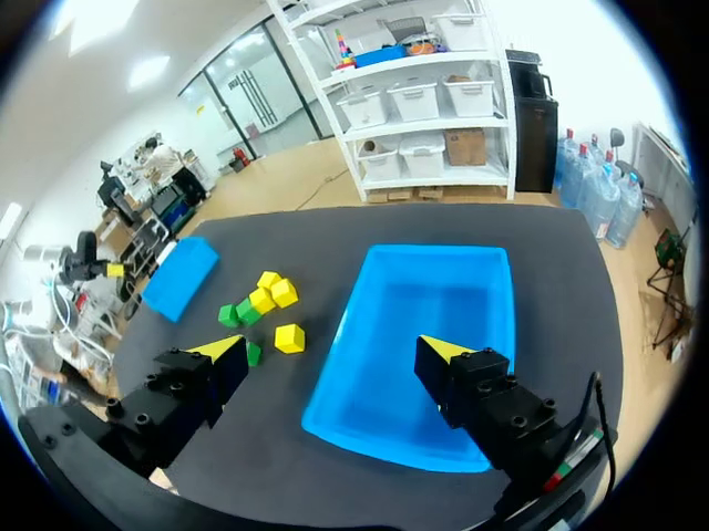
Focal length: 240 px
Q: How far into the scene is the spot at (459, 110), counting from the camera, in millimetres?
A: The spot at (459, 110) sits about 991 millimetres away.
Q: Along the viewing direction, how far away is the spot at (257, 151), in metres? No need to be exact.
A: Maybe 3.46 metres.
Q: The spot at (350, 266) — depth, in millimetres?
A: 390 millimetres, roughly.
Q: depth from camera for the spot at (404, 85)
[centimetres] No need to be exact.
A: The camera is 113 centimetres from the spot at (404, 85).
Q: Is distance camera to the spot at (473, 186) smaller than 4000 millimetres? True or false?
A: True
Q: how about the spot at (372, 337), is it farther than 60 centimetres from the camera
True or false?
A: False
